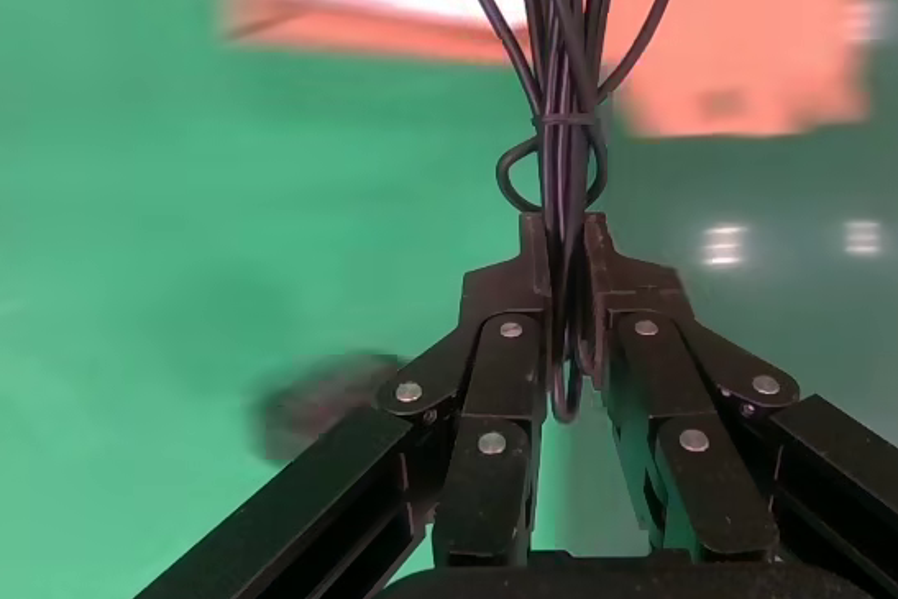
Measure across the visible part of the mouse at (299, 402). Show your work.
Actual size: about 7.0 cm
Edge pixels: (252, 436), (370, 353)
Size in the image = sqrt((370 - 252)^2 + (436 - 353)^2) = 144 px
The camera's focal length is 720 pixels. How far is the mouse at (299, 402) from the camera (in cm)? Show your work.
Depth = focal length * actual size / size in the image = 720 * 7.0 / 144 = 35.0 cm
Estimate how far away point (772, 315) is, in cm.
63.1
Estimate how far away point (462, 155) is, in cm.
40.9
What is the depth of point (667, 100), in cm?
41.0
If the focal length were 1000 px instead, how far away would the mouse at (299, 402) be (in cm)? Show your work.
Depth = focal length * actual size / size in the image = 1000 * 7.0 / 144 = 48.6 cm
